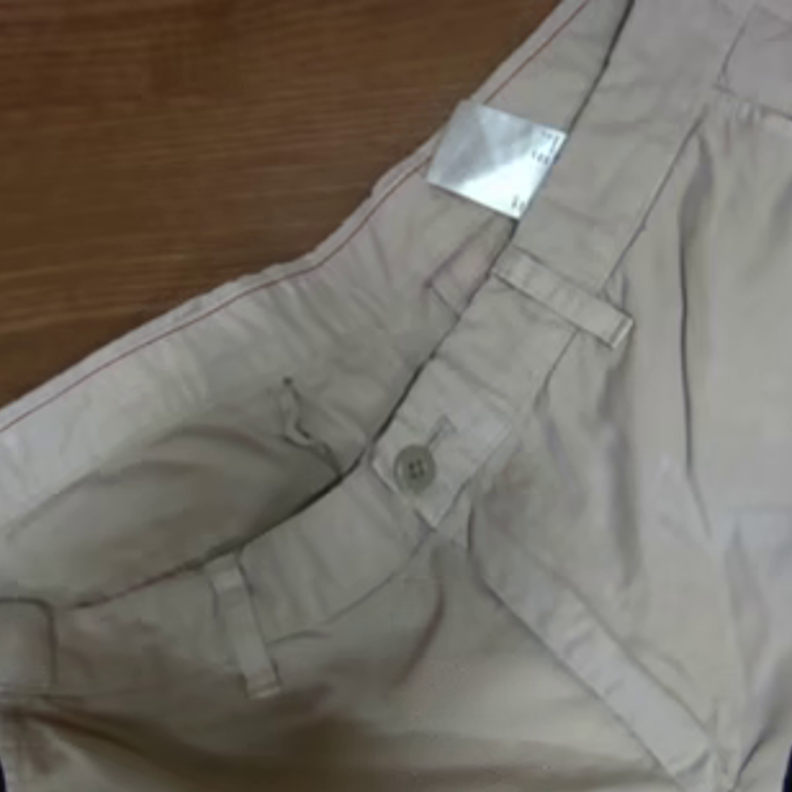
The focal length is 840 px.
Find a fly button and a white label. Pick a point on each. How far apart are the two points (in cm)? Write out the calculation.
Fly button: at (415, 464), depth ≈ 32.8 cm
White label: at (495, 155), depth ≈ 32.4 cm
Difference across the image ≈ 12.4 cm
Depth difference = 32.8 − 32.4 = 0.4 cm
Distance = √(difference across the image² + depth difference²) = √(12.4² + 0.4²) = 12.4 cm
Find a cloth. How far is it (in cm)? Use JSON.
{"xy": [659, 477], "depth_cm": 32.4}
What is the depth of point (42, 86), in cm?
33.3
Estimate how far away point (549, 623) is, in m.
0.327
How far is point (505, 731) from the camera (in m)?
0.328
